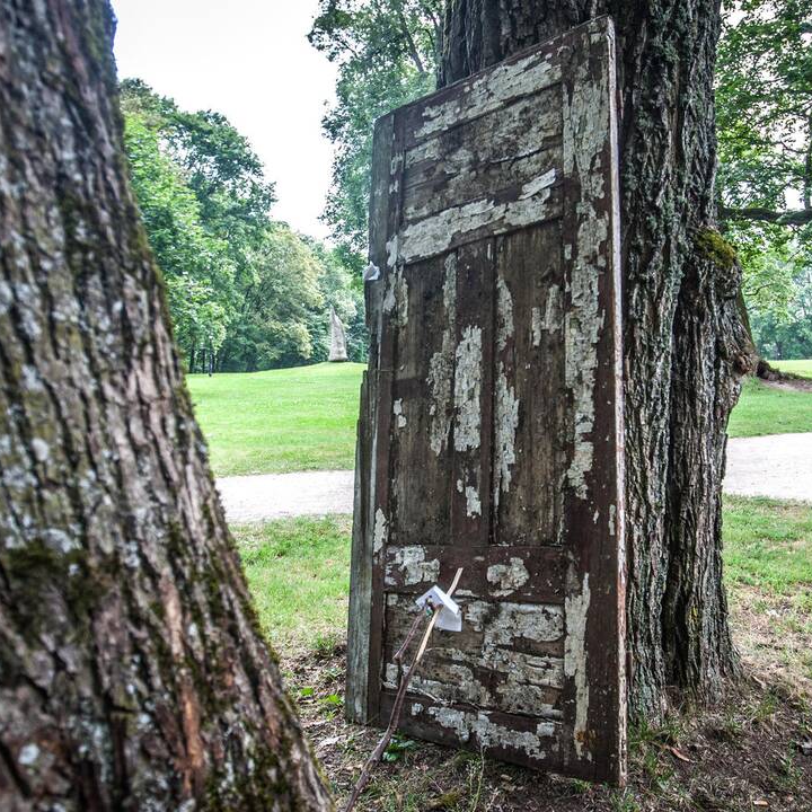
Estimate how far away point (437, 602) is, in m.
2.229
